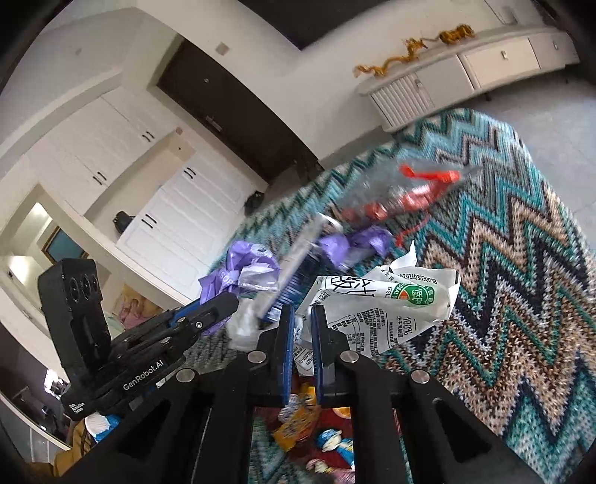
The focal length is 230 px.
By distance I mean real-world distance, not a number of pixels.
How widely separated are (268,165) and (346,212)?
2.56 m

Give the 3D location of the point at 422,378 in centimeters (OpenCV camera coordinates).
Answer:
(4.1, 4.3, 6.3)

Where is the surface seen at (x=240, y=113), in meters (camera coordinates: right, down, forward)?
(-0.665, -1.490, 2.046)

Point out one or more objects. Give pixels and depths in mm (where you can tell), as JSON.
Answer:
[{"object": "purple bag", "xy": [238, 272], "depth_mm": 182}, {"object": "crumpled white printed wrapper", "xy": [376, 313], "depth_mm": 125}, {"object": "clear bag", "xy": [405, 194]}]

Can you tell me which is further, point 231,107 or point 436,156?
point 231,107

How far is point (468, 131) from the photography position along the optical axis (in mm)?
202

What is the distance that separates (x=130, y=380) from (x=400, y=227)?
24.0 centimetres

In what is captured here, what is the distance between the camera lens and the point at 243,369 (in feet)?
0.23

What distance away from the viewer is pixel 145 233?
1.61 m

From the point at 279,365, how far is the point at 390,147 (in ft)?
1.09

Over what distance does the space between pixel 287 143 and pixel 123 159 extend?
170.0 cm

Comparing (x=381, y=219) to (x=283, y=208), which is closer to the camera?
(x=381, y=219)

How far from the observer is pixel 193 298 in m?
1.82

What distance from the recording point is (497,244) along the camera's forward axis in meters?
0.12

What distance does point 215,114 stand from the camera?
2102mm

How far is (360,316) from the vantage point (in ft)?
0.42

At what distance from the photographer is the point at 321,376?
73 mm

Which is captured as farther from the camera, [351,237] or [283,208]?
[283,208]
